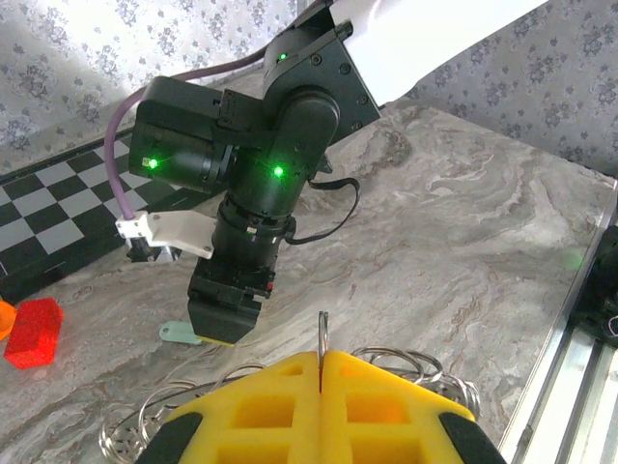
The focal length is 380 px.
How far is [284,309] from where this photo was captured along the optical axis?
41.9 centimetres

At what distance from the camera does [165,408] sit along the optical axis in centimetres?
33.8

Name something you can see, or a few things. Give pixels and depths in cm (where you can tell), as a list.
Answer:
- tag [179,333]: 38.9 cm
- keyring [406,362]

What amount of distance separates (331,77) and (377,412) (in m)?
0.188

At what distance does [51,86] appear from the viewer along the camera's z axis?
22.83 inches

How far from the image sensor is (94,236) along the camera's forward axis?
1.426 ft

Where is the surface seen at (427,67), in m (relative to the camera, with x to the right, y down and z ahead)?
(0.066, -0.097, 0.220)

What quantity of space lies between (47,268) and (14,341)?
0.298 ft

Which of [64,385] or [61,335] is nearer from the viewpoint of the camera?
[64,385]

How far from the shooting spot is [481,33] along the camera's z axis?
21.1 cm

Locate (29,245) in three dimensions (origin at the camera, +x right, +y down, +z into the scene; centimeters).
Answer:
(-31.6, 1.4, 41.6)

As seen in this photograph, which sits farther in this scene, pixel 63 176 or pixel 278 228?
pixel 63 176

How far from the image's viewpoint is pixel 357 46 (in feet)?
0.680

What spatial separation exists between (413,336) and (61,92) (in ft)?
2.087

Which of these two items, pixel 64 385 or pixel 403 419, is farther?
pixel 64 385

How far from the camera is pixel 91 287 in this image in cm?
42.8

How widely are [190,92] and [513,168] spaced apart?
552 mm

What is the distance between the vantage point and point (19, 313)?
0.368m
